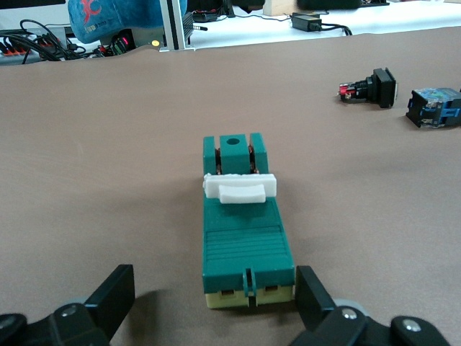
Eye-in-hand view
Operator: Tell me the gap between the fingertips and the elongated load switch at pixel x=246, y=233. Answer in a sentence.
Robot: From the fingertips, the distance to the elongated load switch at pixel x=246, y=233 comes to 4.2 cm.
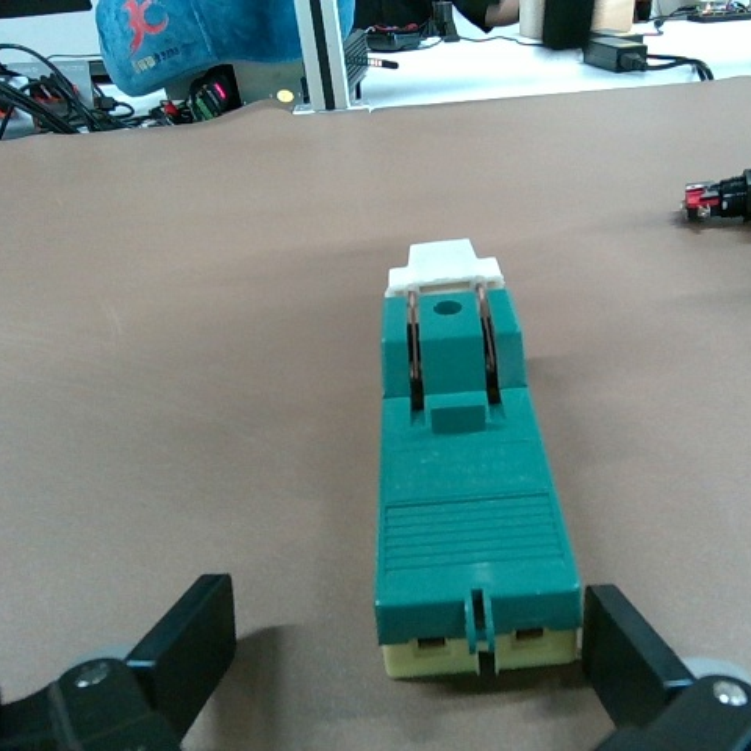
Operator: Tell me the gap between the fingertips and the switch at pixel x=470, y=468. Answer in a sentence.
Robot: From the fingertips, the distance to the switch at pixel x=470, y=468 comes to 4.5 cm.
